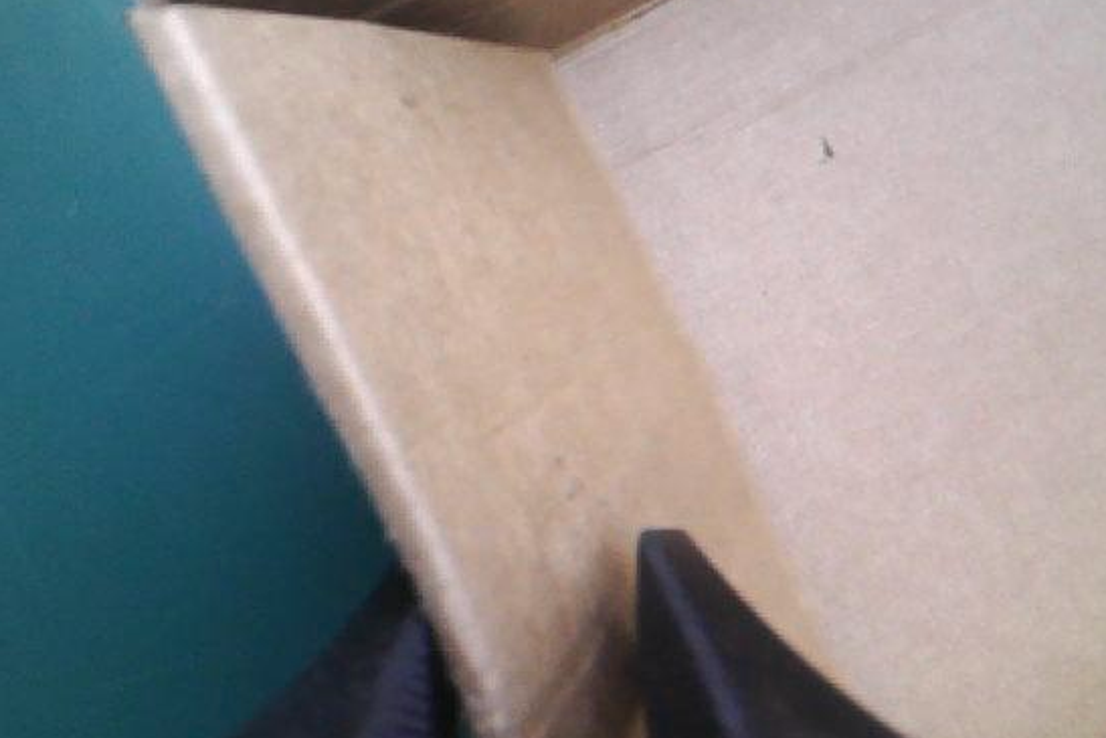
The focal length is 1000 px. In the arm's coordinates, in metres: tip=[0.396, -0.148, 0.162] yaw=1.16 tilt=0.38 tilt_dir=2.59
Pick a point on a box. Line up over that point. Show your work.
Box: pixel (761, 233)
Spot straight below the gripper: (549, 609)
Offset right in the picture ≈ 0.044 m
Offset up in the picture ≈ 0.053 m
Picture right, in the arm's axes = (cos(yaw), sin(yaw)) = (cos(1.16), sin(1.16)) = (0.399, 0.917)
Picture up, in the arm's axes = (-sin(yaw), cos(yaw)) = (-0.917, 0.399)
Move = offset right · picture right + offset up · picture up = 0.044 · (0.399, 0.917) + 0.053 · (-0.917, 0.399) = (-0.031, 0.061) m
New position = tip + move = (0.396, -0.148) + (-0.031, 0.061) = (0.365, -0.087) m
Distance to move = √((-0.031)² + 0.061²) = 0.068 m
Lined up to begin with (within 0.02 m)? 0.068 ≥ 0.02, so no
